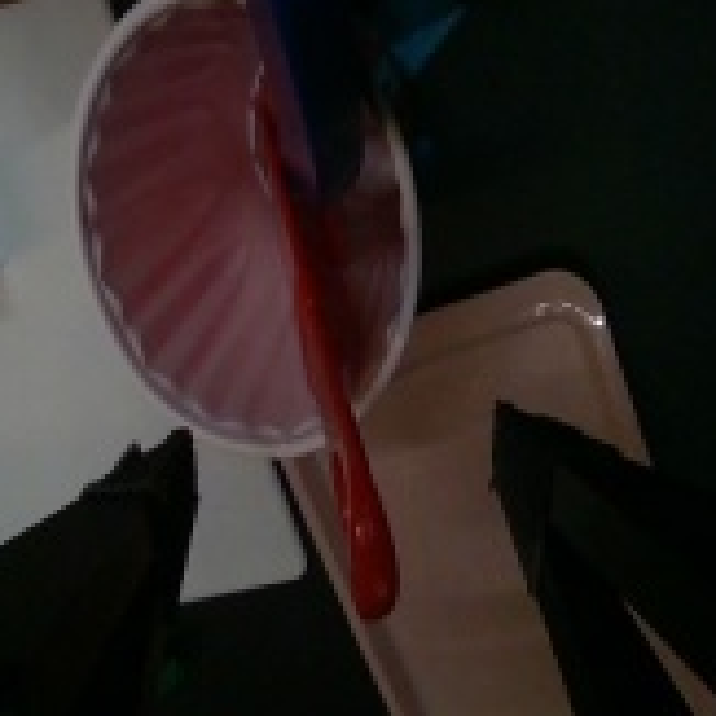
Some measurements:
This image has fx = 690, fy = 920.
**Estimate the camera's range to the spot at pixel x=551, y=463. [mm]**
118 mm.

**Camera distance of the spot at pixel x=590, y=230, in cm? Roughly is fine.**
The depth is 30 cm.

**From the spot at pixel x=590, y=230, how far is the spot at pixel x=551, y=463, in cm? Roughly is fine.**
roughly 20 cm

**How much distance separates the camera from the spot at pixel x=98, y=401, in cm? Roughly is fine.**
38 cm from the camera.

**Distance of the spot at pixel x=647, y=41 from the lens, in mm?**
Somewhere near 272 mm.

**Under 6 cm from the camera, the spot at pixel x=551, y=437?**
nope

